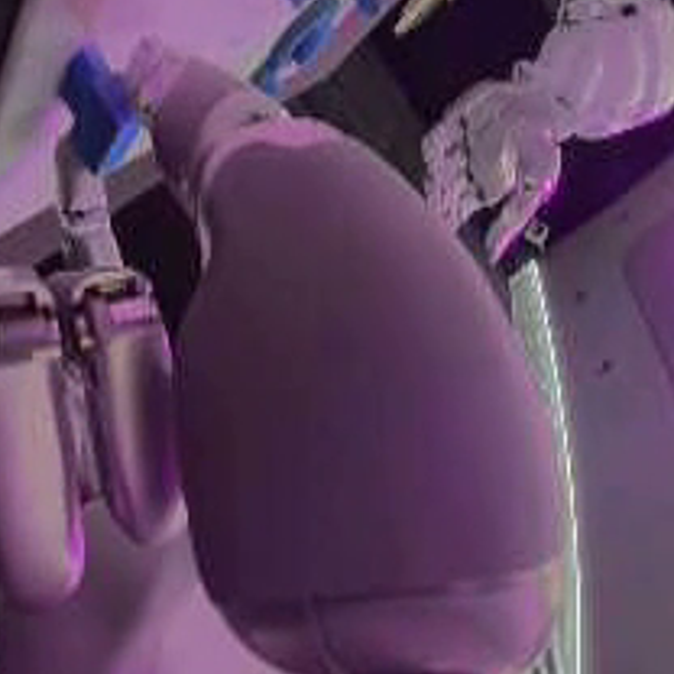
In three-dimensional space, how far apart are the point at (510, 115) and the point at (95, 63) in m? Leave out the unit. 0.387
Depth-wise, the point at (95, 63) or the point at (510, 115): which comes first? point at (95, 63)
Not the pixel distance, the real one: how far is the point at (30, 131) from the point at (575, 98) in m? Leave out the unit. 0.413
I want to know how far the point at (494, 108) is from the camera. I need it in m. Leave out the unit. 0.396
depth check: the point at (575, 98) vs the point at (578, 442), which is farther point at (578, 442)
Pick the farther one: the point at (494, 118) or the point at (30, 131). point at (494, 118)
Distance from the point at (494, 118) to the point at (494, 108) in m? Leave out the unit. 0.009
